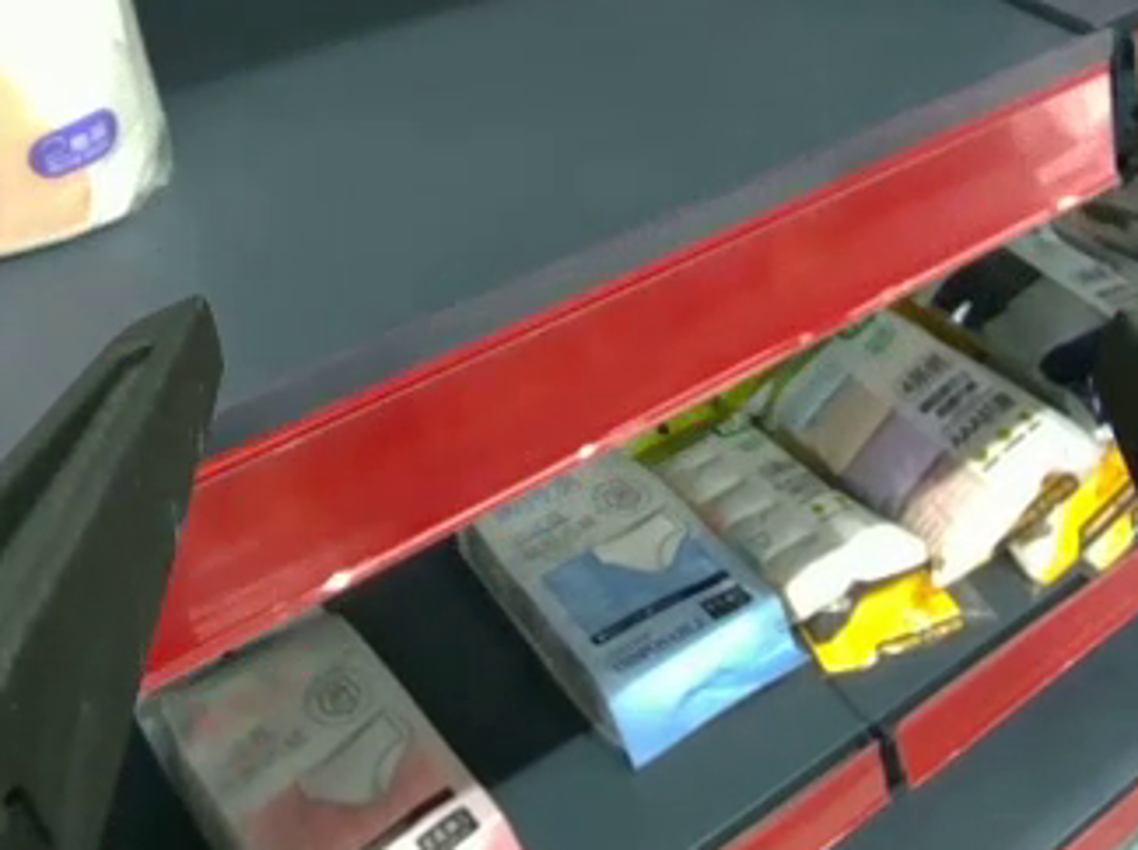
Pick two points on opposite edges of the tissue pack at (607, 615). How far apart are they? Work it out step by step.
Real size ≈ 12.4 cm
Edges: (547, 661), (712, 537)
Size in pixels = √((712 − 547)² + (661 − 537)²) = 206 px
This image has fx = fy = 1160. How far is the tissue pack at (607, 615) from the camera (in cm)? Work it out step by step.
Depth = focal length × real size ÷ size in pixels = 1160 × 12.4 ÷ 206 = 69.8 cm
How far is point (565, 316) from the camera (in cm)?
28.2
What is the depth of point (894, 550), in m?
0.692
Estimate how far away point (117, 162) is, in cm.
29.6
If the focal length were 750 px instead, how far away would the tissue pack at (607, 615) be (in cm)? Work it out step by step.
Depth = focal length × real size ÷ size in pixels = 750 × 12.4 ÷ 206 = 45.1 cm
